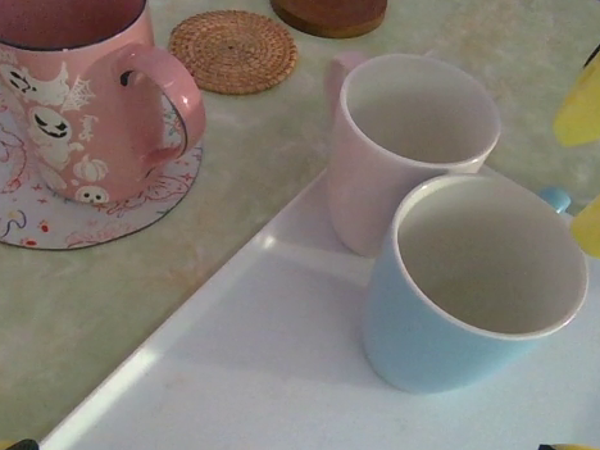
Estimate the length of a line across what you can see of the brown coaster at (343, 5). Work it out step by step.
Physical size ≈ 10.5 cm
Endpoints: (272, 5), (386, 5)
Size in the image = 386 − 272 = 114 px
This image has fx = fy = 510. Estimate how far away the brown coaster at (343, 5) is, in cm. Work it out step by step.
Depth = focal length × physical size ÷ size in the image = 510 × 10.5 ÷ 114 = 47.0 cm
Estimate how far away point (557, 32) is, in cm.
48.1
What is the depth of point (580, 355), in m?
0.303
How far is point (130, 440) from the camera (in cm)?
25.7
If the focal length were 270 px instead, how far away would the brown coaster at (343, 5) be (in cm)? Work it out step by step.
Depth = focal length × physical size ÷ size in the image = 270 × 10.5 ÷ 114 = 24.9 cm
